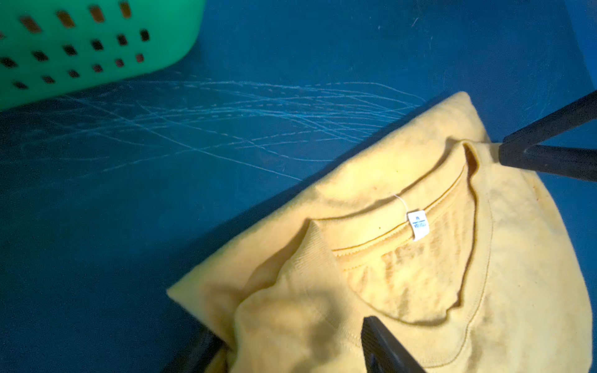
The lateral shift required before the jaws line up with the basket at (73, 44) is 7.4 centimetres left.
In the wrist camera image, pointing straight at the basket requires the gripper to move up.
